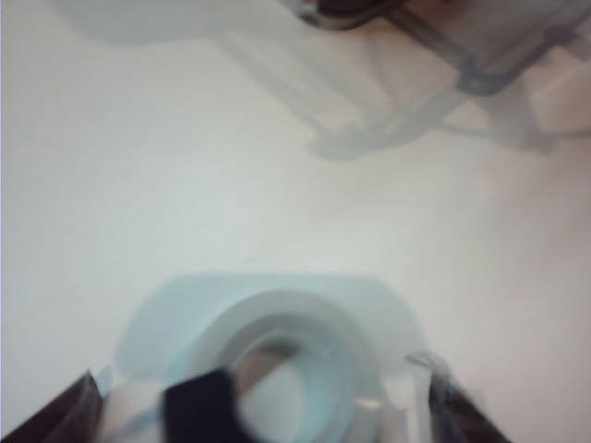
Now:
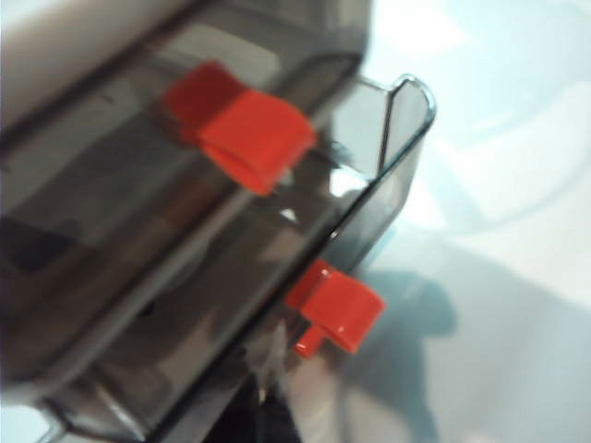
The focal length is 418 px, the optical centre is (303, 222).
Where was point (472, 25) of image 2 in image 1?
out of view
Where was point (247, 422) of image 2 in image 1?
on the gripper
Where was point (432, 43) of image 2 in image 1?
out of view
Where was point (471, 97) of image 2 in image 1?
out of view
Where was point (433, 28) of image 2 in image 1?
out of view
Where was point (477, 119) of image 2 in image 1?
out of view
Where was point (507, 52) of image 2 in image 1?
out of view
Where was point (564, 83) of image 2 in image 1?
out of view
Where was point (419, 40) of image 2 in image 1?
out of view
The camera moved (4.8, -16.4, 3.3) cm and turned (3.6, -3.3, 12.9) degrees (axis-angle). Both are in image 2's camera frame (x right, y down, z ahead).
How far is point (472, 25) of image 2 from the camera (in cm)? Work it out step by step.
In image 1: out of view, so can't triangulate
Depth by eye ≈ 30.4 cm
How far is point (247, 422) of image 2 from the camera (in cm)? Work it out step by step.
In image 1: it moves with the camera, so can't triangulate
Depth by eye ≈ 8.0 cm
